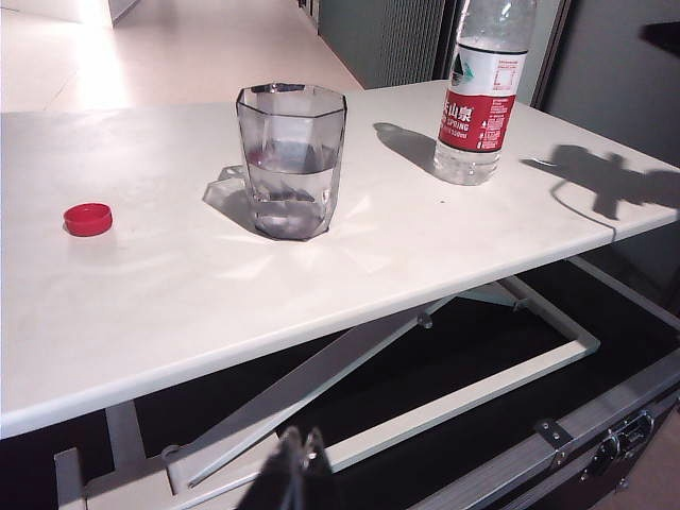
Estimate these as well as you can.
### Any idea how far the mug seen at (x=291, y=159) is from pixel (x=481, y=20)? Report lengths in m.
0.215

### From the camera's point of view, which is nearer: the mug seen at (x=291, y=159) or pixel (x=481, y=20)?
mug seen at (x=291, y=159)

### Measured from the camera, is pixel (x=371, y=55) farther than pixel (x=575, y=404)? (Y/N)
Y

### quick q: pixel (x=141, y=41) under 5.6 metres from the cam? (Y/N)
Y

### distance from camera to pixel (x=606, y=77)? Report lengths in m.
1.259

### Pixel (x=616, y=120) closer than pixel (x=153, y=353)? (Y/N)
N

